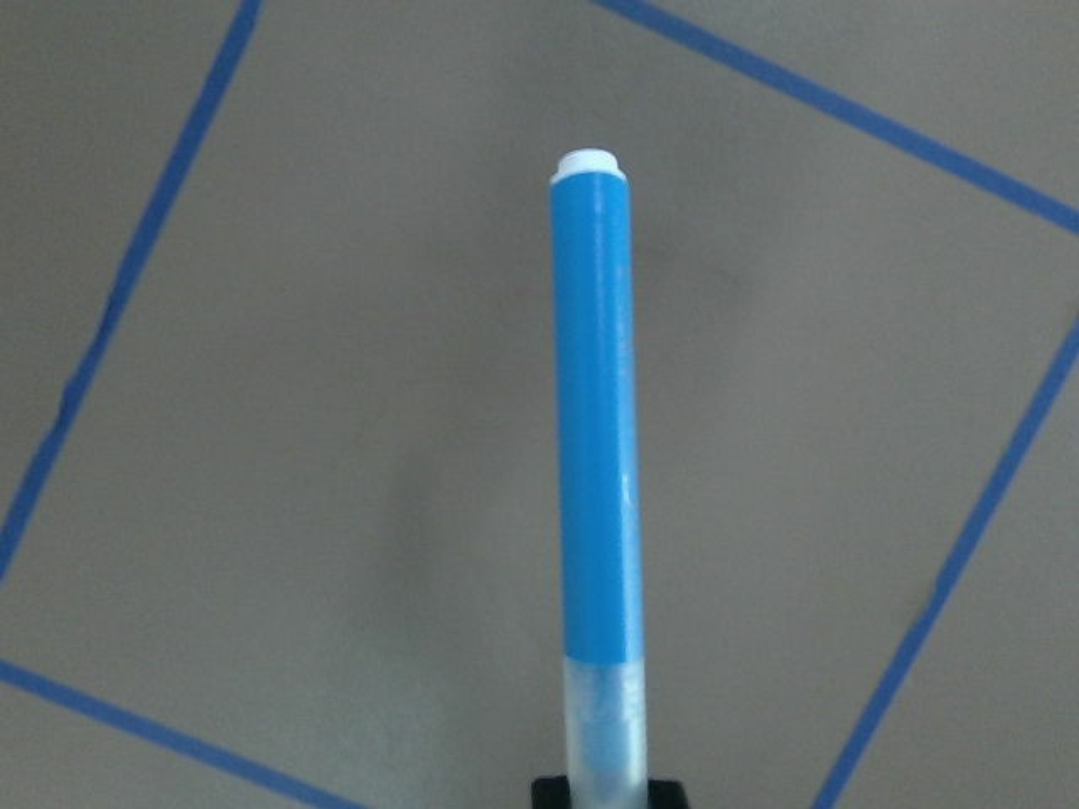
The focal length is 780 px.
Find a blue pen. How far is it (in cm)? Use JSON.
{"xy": [590, 189], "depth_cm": 14.1}
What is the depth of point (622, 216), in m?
0.14
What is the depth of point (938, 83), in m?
0.35
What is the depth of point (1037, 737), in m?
0.38
